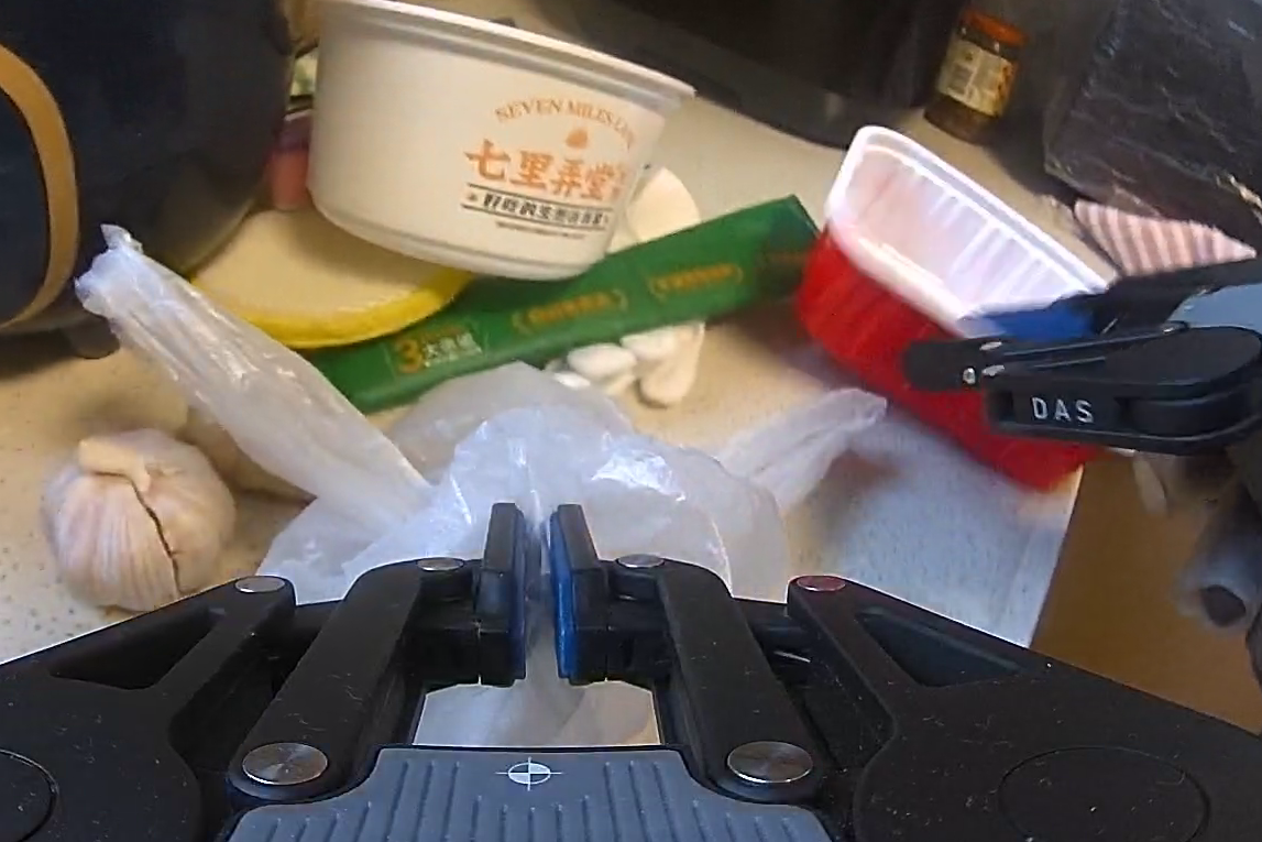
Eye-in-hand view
> If the yellow lid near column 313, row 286 were pushed directly away from the centre of the photo, which way would it move in the image, right or left?
left
> In a selfie-style mirrored version of this photo, is the yellow lid on the right side?
yes
